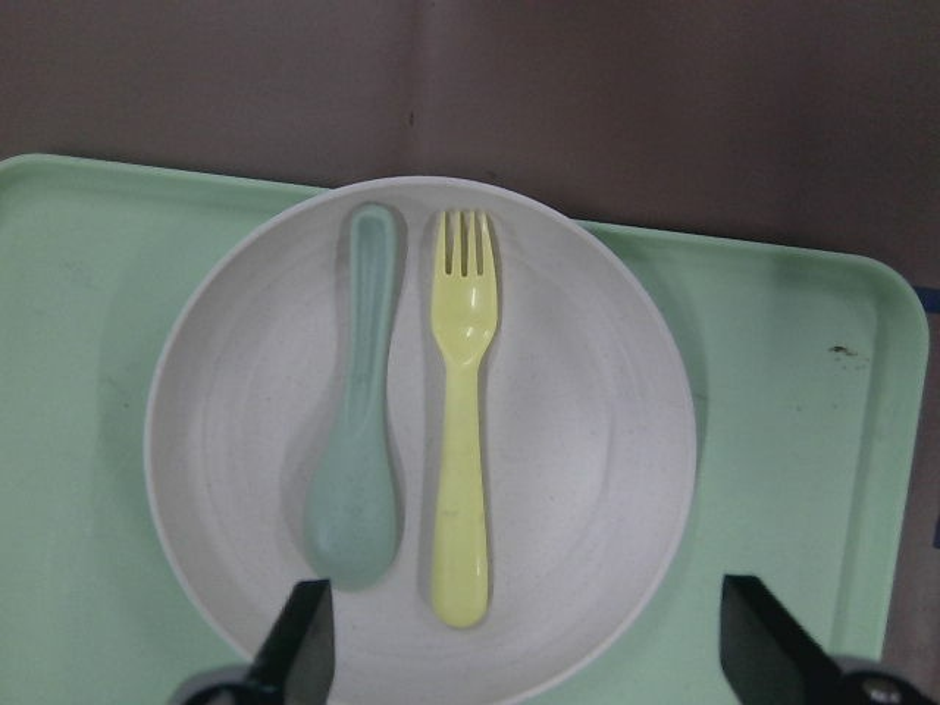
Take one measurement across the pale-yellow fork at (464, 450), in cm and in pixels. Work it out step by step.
Physical span ≈ 16.1 cm
Opposite edges: (464, 212), (464, 627)
Span in pixels = 627 − 212 = 415 px
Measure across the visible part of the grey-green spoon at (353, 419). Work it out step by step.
Physical span ≈ 14.7 cm
Opposite edges: (350, 588), (357, 209)
Span in pixels = √((357 − 350)² + (588 − 209)²) = 379 px
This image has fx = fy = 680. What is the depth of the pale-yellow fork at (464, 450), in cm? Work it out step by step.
Distance from the camera = focal length × physical span ÷ span in pixels = 680 × 16.1 ÷ 415 = 26.4 cm
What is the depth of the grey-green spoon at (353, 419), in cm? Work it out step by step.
Distance from the camera = focal length × physical span ÷ span in pixels = 680 × 14.7 ÷ 379 = 26.4 cm
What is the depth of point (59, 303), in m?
0.262
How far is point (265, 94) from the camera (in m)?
0.264
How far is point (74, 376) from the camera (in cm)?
26.3
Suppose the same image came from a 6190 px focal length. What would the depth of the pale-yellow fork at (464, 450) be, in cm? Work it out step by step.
Distance from the camera = focal length × physical span ÷ span in pixels = 6190 × 16.1 ÷ 415 = 240.1 cm
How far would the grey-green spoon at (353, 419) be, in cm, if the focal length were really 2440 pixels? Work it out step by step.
Distance from the camera = focal length × physical span ÷ span in pixels = 2440 × 14.7 ÷ 379 = 94.6 cm
